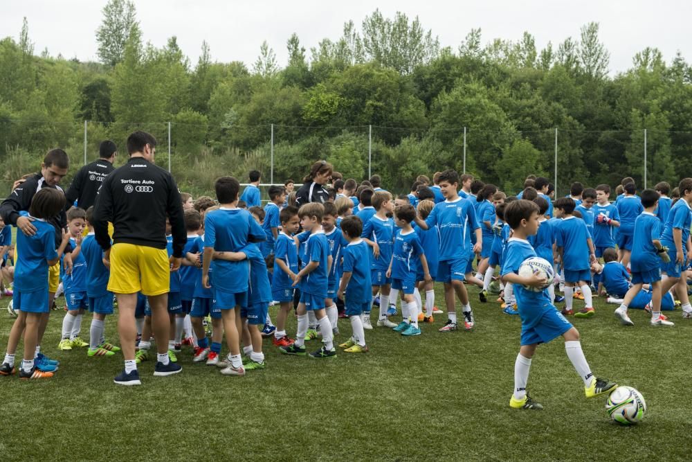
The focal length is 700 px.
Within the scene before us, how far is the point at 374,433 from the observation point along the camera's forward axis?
4734 millimetres

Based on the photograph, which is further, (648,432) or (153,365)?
(153,365)

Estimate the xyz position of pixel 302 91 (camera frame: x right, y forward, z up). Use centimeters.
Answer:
(-284, 4512, 902)

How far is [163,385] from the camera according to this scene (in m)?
5.88

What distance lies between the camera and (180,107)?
4512cm

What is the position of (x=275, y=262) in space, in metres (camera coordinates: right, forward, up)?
(-0.74, 7.37, -0.33)

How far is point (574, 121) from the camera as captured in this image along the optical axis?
130 ft

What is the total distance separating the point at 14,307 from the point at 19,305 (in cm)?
4

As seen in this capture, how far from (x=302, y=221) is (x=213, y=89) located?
141 ft

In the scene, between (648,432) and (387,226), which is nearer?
(648,432)

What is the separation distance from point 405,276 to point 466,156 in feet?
69.6

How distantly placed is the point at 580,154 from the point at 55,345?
26.4 metres

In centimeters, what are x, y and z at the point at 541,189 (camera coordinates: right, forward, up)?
(307, 1096, 65)

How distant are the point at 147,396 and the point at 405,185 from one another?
23097mm

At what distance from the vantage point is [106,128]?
2900 cm

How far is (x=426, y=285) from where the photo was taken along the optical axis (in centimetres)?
862

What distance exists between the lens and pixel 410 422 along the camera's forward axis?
4.98 meters

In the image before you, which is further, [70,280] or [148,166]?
[70,280]

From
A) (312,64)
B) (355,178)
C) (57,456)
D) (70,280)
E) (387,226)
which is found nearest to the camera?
(57,456)

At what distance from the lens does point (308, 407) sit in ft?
17.4

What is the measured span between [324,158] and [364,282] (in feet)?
70.3

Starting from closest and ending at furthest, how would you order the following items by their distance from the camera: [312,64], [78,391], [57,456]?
[57,456]
[78,391]
[312,64]

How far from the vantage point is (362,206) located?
9.32 meters
